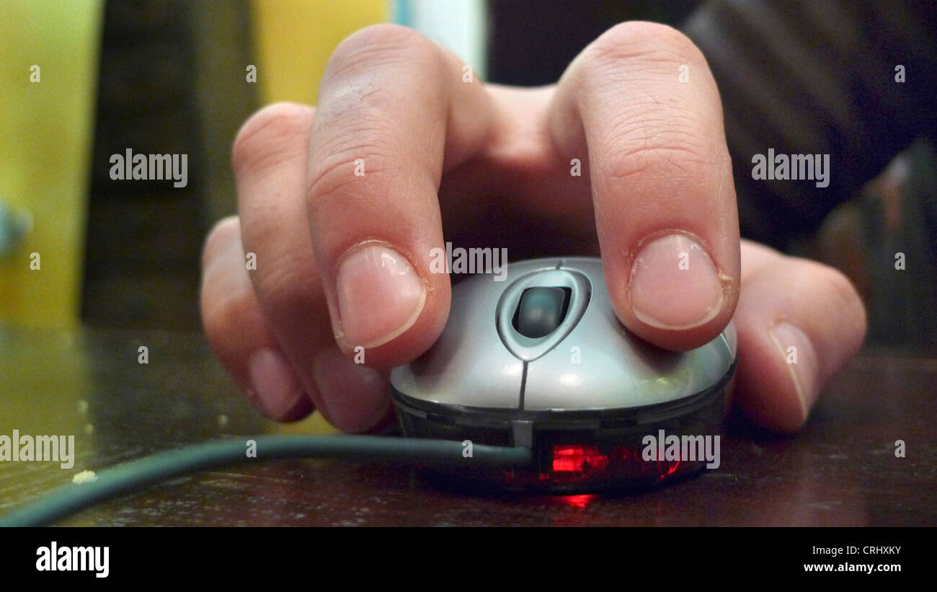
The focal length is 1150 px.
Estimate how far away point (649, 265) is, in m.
0.195
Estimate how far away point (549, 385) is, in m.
0.186
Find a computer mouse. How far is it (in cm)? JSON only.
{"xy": [564, 383], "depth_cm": 18.7}
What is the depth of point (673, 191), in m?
0.197
